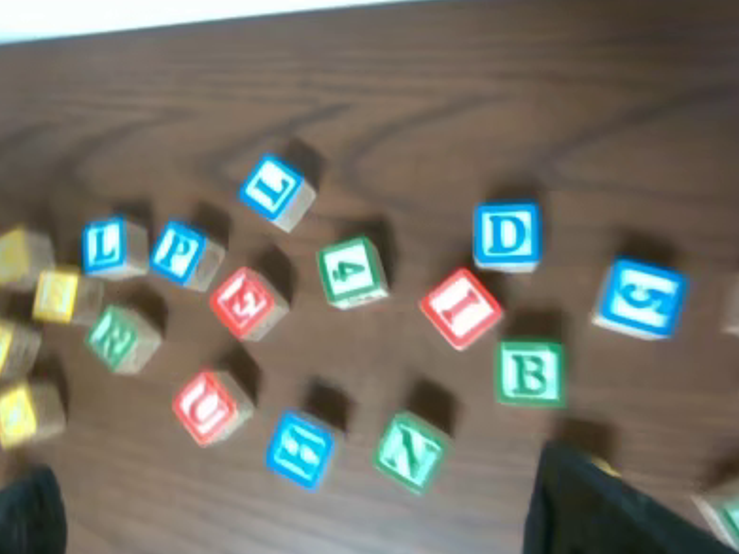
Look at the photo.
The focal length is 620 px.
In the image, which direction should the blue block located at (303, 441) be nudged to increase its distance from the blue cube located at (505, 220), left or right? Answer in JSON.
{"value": "left"}

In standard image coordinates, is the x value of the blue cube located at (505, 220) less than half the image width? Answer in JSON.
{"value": "no"}

